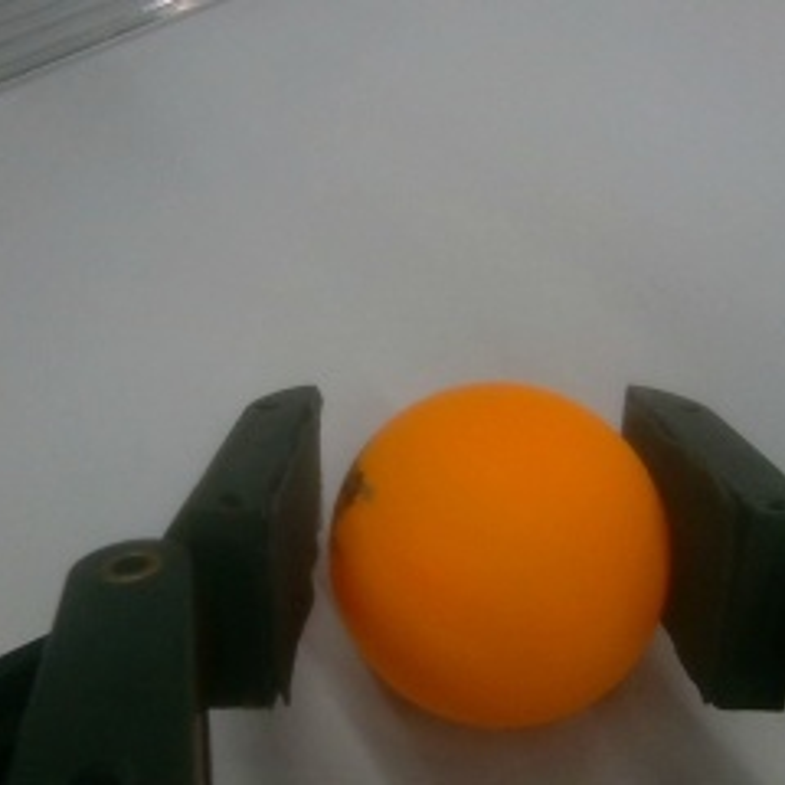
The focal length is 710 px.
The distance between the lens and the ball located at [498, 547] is 6.5 centimeters.
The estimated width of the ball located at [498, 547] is 3.5 centimeters.
